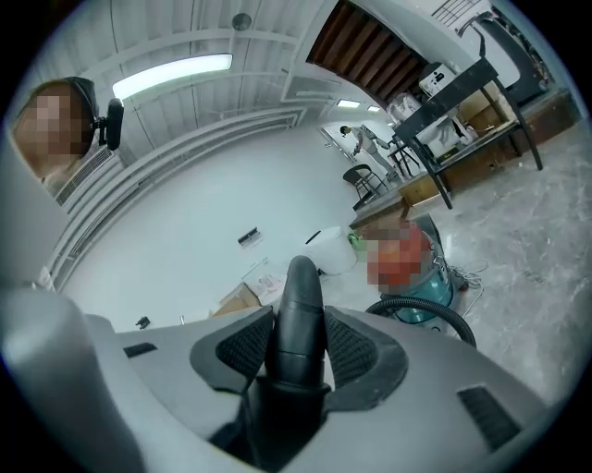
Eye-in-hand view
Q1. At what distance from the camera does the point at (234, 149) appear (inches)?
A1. Approximately 77.2 inches.

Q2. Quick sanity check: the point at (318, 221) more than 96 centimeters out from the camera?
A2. Yes

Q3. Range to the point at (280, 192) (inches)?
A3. About 80.5 inches from the camera.

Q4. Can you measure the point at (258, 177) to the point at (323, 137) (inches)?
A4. About 80.8 inches, straight-line.

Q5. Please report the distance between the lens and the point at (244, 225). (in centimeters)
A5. Maybe 174.9 centimeters.

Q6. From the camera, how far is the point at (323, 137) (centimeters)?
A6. 282.2 centimeters.

